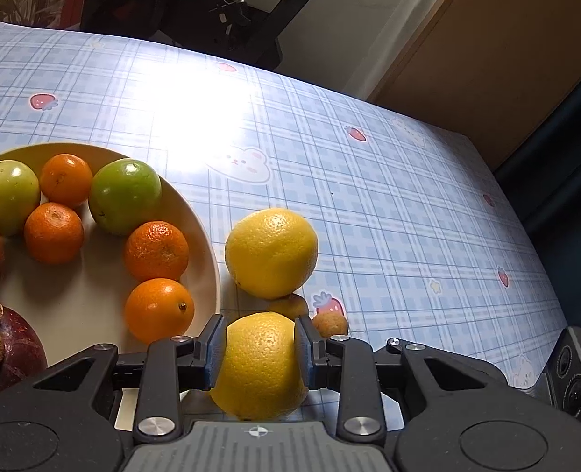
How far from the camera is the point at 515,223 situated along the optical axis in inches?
20.34

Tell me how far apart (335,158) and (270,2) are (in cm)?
99.8

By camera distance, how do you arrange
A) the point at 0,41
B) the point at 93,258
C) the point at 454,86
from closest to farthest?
1. the point at 93,258
2. the point at 0,41
3. the point at 454,86

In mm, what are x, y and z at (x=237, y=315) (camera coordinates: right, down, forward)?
(-33, 50, 214)

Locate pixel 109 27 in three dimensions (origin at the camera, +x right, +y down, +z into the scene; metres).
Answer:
(-0.567, -0.685, 0.871)

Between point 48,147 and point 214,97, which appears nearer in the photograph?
point 48,147

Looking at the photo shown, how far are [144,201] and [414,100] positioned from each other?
59.5 cm

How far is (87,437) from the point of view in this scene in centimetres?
4.9

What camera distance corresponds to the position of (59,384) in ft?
0.220

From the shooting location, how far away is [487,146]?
645mm

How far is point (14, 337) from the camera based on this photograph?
10.6 cm

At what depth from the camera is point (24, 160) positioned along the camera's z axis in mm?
175

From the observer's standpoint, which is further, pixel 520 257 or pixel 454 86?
pixel 454 86

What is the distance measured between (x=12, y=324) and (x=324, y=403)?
18.5 cm

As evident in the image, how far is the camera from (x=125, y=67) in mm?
304

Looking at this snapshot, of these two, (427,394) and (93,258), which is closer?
(427,394)

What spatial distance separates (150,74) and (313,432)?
0.359m

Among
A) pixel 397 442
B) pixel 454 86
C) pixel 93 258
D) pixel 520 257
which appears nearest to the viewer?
pixel 397 442

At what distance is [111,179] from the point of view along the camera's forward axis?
174mm

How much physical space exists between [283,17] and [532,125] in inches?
26.65

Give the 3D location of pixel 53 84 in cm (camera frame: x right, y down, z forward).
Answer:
(-21.9, -14.5, 24.8)

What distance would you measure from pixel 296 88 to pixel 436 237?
0.825ft

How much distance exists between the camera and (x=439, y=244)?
363 mm
